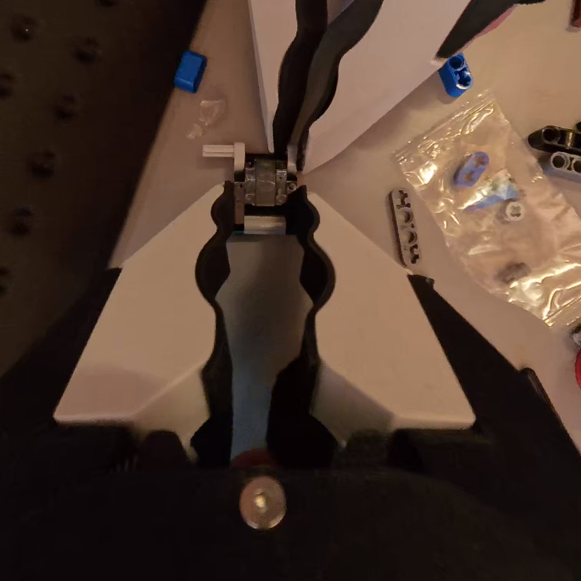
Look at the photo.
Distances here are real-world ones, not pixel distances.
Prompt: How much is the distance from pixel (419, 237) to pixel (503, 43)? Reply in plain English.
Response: I'd say 87 mm.

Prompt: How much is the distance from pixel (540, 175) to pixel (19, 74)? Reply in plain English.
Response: I'd say 198 mm.

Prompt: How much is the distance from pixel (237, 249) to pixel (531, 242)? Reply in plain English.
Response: I'd say 115 mm.

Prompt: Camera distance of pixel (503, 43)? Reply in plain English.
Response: Roughly 152 mm from the viewpoint.

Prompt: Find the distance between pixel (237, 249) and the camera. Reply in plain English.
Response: Looks like 155 mm.

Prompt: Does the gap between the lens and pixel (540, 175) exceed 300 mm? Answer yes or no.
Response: no

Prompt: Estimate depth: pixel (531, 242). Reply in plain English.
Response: 159 mm from the camera.

